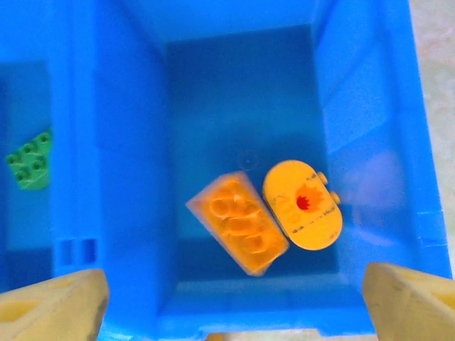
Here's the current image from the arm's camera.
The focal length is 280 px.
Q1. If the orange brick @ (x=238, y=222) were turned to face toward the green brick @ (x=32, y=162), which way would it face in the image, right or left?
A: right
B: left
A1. B

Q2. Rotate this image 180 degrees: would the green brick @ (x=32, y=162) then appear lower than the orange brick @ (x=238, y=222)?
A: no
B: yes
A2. B

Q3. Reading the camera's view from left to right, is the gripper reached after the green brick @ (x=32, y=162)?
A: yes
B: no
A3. A

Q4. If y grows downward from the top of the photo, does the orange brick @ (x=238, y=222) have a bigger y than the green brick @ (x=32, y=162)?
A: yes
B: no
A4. A

